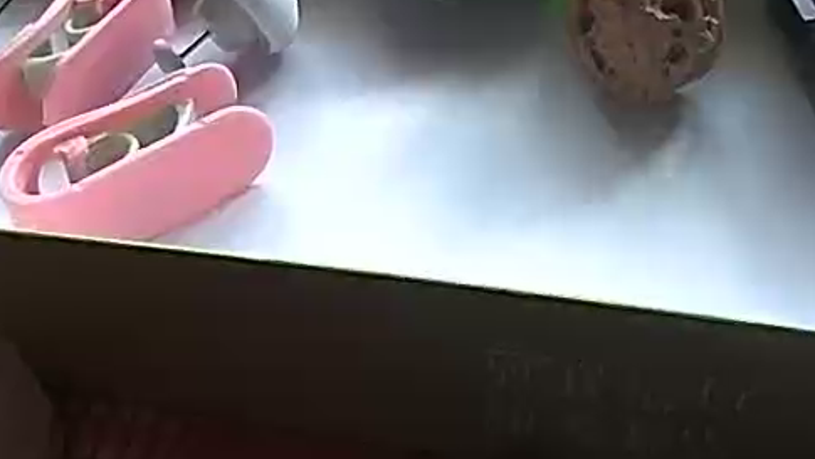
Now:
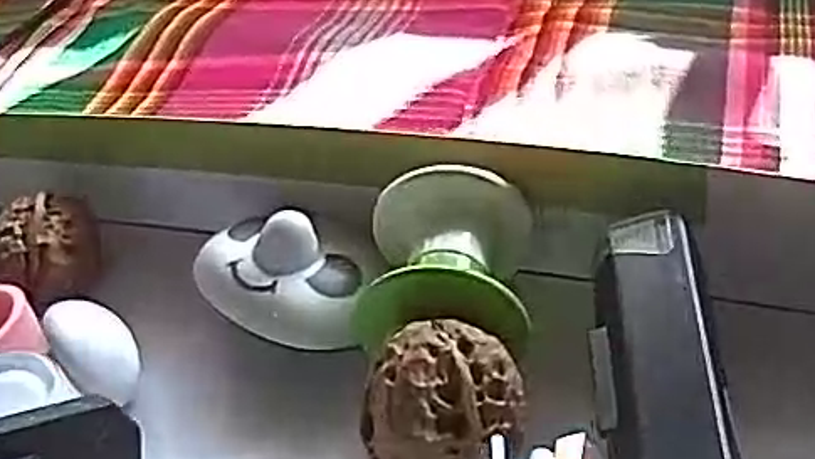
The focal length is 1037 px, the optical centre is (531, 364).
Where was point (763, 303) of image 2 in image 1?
out of view
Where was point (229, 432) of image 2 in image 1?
[403, 66]
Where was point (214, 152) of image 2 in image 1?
out of view
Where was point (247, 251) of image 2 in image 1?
out of view
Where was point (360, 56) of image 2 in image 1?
out of view
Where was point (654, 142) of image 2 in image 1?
out of view
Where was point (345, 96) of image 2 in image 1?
out of view
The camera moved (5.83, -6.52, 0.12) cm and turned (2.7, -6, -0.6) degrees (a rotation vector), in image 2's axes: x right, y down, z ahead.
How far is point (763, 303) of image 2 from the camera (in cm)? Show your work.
In image 1: out of view, so can't triangulate
Estimated depth ≈ 21.3 cm
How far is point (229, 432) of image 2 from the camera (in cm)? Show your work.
In image 1: (403, 66)
Lens distortion: too large to triangulate
Estimated depth ≈ 20.6 cm
